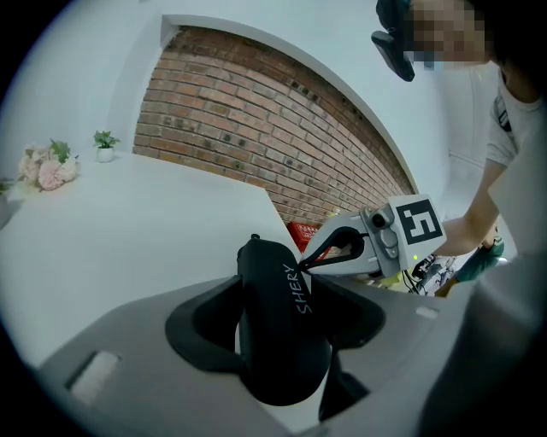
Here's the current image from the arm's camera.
camera distance: the brick wall @ x=281, y=144 less than pixel x=376, y=259? Format: JSON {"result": false}
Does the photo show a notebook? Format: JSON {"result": false}
Find the depth of pixel x=214, y=270. I need it in cm. A rough figure will do. Format: JSON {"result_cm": 15}
Camera distance of pixel x=299, y=206 (cm)? A rough figure will do. Format: JSON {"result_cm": 90}
